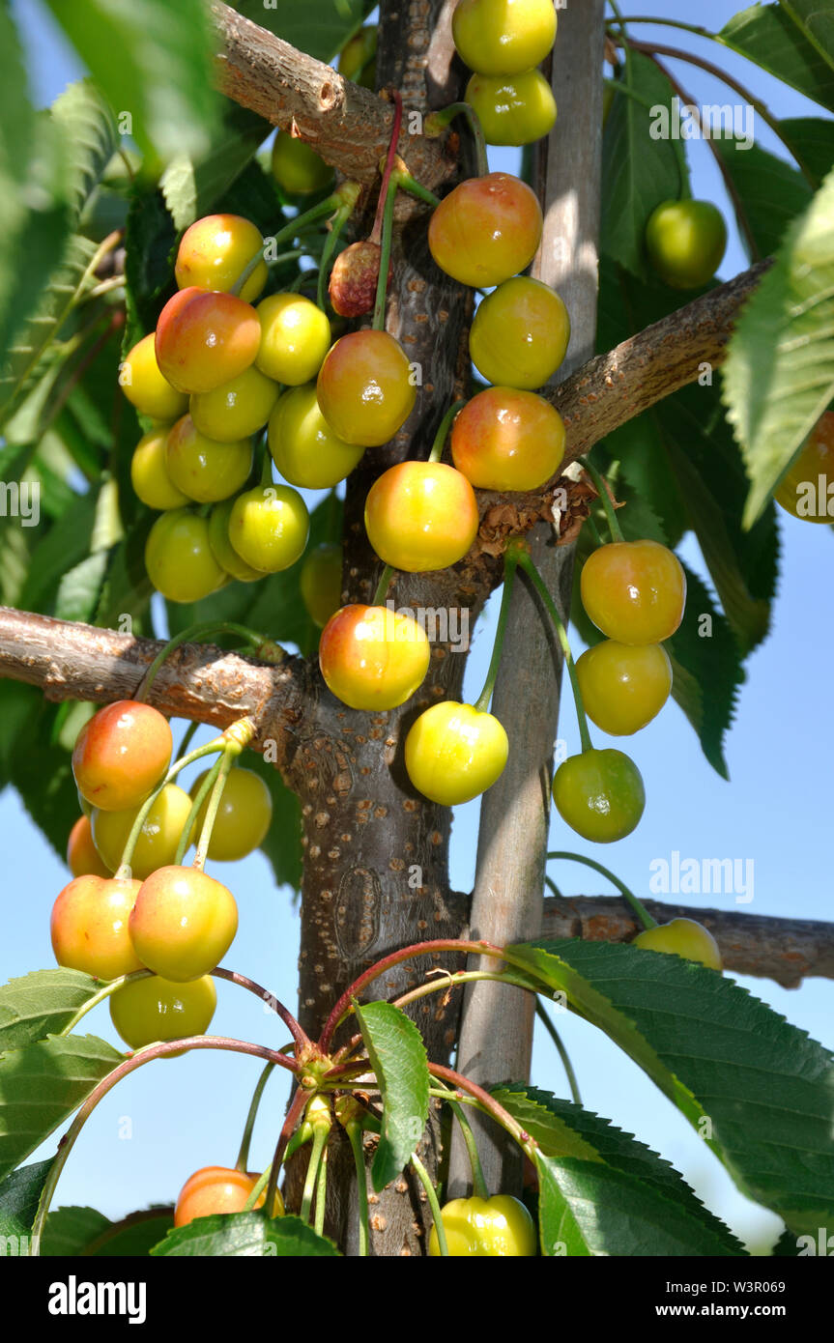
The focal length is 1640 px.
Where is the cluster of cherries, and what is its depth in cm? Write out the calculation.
Location: (151, 874)
Opposite edges: (143, 702), (156, 1039)
Size in pixels = sqrt((156 - 143)**2 + (1039 - 702)**2) = 337 px
Physical size ~ 6.3 cm
Distance = focal length * physical size / size in pixels = 1640 * 6.3 / 337 = 30.7 cm
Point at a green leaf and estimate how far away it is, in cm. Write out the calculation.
Location: (606, 1147)
Opposite edges: (499, 1088), (743, 1249)
Size in pixels = sqrt((743 - 499)**2 + (1249 - 1088)**2) = 292 px
Physical size ~ 5.2 cm
Distance = focal length * physical size / size in pixels = 1640 * 5.2 / 292 = 29.2 cm
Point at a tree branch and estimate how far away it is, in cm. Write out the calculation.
Location: (727, 928)
Opposite edges: (544, 909), (831, 955)
Size in pixels = sqrt((831 - 544)**2 + (955 - 909)**2) = 291 px
Physical size ~ 6.7 cm
Distance = focal length * physical size / size in pixels = 1640 * 6.7 / 291 = 37.8 cm
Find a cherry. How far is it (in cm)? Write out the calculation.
Location: (485, 230)
Opposite edges: (445, 271), (528, 186)
Size in pixels = sqrt((528 - 445)**2 + (271 - 186)**2) = 119 px
Physical size ~ 2.1 cm
Distance = focal length * physical size / size in pixels = 1640 * 2.1 / 119 = 28.9 cm
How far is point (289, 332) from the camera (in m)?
0.305
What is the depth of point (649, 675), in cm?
30.5
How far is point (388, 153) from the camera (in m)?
0.316
